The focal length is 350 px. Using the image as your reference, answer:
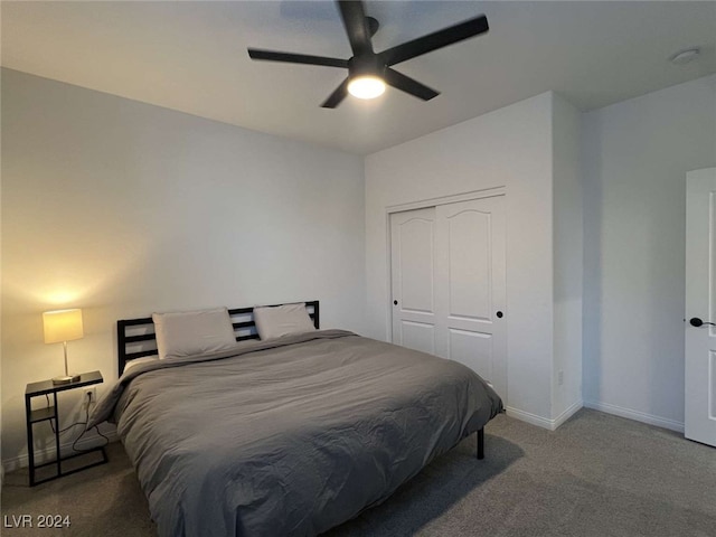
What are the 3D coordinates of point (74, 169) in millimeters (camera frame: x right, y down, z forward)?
(-2129, -743, 2607)

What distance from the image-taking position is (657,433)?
2762mm

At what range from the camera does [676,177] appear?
2.78 metres

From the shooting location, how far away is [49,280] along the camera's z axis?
2.51m

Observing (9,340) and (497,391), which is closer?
(9,340)

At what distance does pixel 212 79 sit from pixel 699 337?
13.3 feet

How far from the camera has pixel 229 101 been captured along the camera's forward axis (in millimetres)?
2871

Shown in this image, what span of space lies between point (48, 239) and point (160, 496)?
7.12 ft

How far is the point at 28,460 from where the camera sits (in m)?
2.40

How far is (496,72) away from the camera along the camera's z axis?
8.18 ft

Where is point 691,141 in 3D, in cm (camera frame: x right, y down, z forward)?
(260, -99, 271)

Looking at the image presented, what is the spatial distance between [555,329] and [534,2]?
2287 mm

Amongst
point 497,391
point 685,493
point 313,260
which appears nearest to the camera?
point 685,493

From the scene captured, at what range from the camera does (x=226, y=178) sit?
3352 millimetres

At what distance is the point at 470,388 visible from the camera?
2281 mm

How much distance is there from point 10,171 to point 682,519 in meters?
4.59

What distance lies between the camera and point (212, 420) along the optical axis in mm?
1592

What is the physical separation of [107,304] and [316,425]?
2.16 meters

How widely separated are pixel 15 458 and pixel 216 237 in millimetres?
2091

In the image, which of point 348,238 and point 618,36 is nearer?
point 618,36

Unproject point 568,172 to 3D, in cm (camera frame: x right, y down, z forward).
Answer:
(185, -84, 304)

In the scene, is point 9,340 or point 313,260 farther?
point 313,260

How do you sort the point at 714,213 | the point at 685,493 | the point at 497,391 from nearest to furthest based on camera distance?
the point at 685,493, the point at 714,213, the point at 497,391
